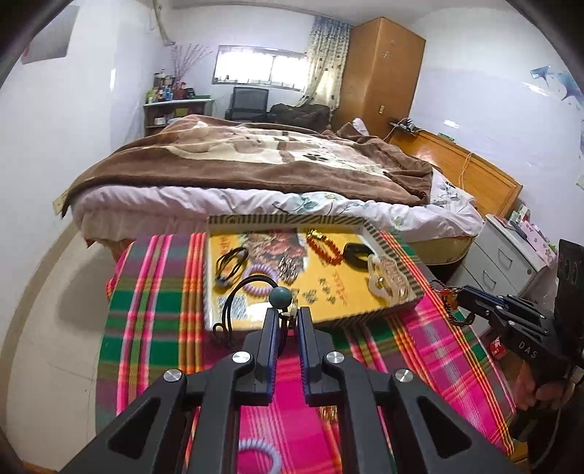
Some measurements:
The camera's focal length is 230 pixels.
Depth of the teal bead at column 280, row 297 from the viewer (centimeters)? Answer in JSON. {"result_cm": 12.4}
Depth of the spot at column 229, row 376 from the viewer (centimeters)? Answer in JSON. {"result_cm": 6.4}
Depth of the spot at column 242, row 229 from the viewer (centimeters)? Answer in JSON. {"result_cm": 41.1}
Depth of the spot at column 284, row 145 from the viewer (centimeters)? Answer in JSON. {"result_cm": 119.2}
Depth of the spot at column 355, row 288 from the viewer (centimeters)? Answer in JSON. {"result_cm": 34.5}
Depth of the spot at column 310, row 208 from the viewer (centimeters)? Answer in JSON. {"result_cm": 66.9}
